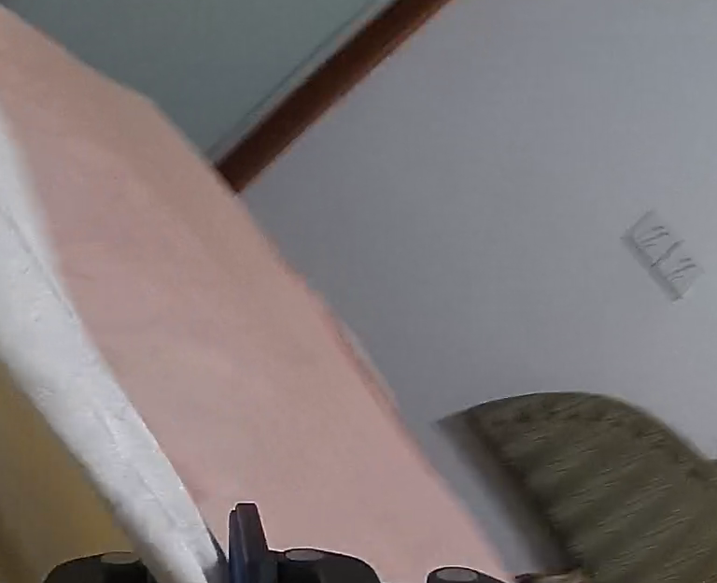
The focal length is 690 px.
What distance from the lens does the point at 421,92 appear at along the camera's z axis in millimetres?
1499

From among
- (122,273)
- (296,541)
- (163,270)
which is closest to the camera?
(296,541)

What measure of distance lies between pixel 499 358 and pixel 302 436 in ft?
3.321

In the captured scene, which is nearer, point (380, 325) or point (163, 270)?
point (163, 270)

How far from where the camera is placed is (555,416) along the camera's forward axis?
1.283 metres

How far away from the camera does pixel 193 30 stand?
1.163m

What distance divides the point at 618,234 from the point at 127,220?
3.798 feet

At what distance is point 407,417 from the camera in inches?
54.74

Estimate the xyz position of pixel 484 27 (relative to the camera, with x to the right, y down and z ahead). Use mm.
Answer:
(302, -593, 1484)

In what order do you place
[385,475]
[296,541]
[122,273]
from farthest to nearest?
[385,475], [122,273], [296,541]

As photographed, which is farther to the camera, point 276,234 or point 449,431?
point 276,234

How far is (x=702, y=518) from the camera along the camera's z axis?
3.790ft

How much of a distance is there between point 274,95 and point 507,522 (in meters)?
1.007

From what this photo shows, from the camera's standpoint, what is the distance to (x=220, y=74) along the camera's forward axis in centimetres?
131.1

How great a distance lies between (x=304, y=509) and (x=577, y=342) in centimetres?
109.3

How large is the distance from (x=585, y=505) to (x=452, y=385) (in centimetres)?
35.8

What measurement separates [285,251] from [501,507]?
28.00 inches

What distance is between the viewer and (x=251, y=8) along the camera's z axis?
1219mm

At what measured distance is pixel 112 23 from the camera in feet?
3.350

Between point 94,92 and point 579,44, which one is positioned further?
point 579,44

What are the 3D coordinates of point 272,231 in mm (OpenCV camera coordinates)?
(-190, -135, 1544)

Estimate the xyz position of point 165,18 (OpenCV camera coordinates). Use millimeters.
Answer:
(-307, -473, 1093)

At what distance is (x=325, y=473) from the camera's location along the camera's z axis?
15.26 inches
